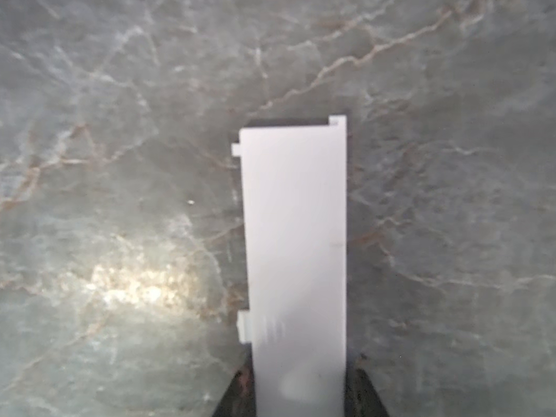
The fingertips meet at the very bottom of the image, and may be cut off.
Forward gap along the gripper's axis between gripper tips and the thin white cover strip seen at (295, 242)? (Unit: meters)
0.008 m

If I want the fingers aimed exactly at the thin white cover strip seen at (295, 242), how do I shift them without going forward?
[A] 0.001 m left, then 0.041 m up [B] 0.001 m left, then 0.041 m down
A

